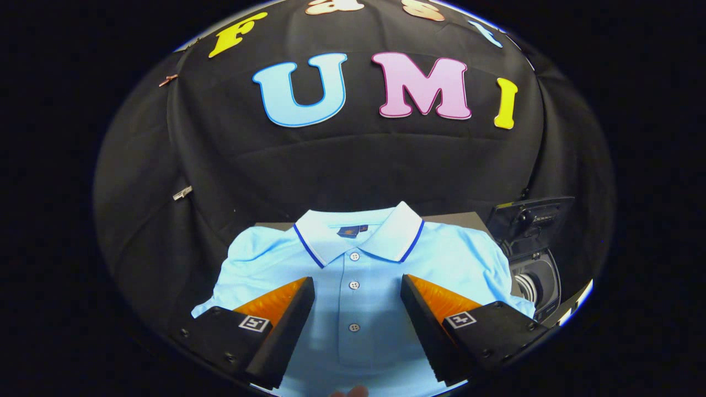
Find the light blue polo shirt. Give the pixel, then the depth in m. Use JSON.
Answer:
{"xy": [441, 259], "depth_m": 0.168}

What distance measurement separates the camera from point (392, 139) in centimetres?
62.9

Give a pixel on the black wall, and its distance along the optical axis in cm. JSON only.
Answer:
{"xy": [353, 160], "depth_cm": 67.2}

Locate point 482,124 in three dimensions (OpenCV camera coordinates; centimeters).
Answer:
(53.8, -40.0, 56.3)

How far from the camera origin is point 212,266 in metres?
0.741

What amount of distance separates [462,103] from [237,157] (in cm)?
93.4

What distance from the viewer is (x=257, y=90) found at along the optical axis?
0.432m

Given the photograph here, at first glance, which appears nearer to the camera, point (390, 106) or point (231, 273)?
point (231, 273)

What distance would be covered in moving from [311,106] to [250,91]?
25.2 centimetres

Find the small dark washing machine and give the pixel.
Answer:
(532, 242)

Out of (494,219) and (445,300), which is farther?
(494,219)

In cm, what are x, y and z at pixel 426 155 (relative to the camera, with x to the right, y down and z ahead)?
(28.2, -23.4, 67.4)

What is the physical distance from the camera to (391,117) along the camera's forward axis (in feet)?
1.874

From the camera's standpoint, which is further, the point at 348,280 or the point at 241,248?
the point at 241,248

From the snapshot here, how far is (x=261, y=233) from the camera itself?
0.759ft

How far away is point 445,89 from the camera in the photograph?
477 millimetres

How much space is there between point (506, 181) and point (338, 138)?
0.925 metres

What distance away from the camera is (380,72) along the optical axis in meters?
0.447

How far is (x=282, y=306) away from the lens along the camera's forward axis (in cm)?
9.2

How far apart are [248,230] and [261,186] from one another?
0.553m
